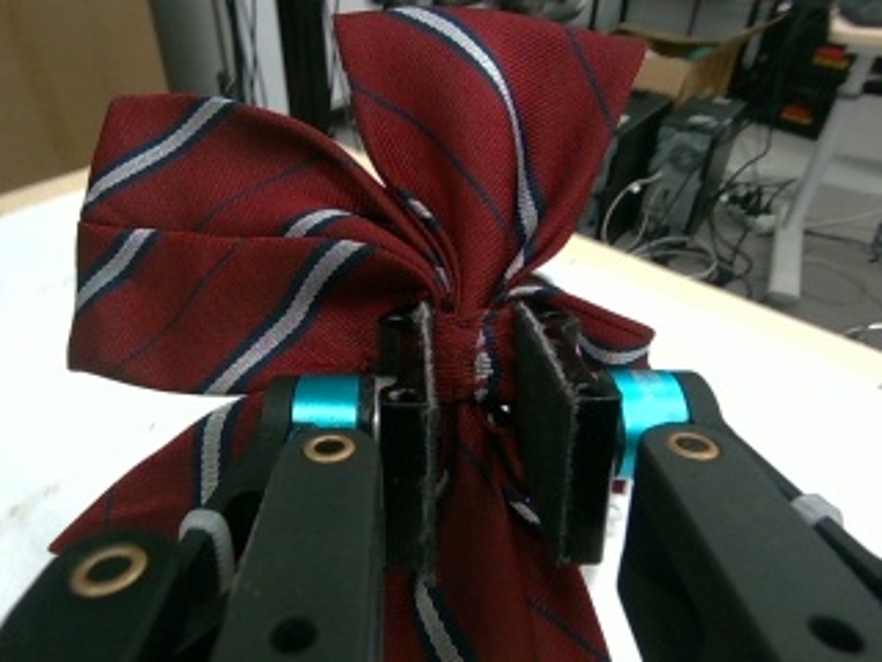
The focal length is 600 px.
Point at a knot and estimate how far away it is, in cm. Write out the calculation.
Pixel: (472, 335)
Endpoints: (472, 313), (472, 401)
Size in the image = 401 − 313 = 88 px
True size ≈ 1.6 cm
Depth = focal length × true size / size in the image = 600 × 1.6 / 88 = 10.9 cm
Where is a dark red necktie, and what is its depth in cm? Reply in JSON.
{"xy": [254, 252], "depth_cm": 11.6}
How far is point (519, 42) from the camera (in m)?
0.108
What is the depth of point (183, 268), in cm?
12.2
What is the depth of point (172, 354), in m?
0.128
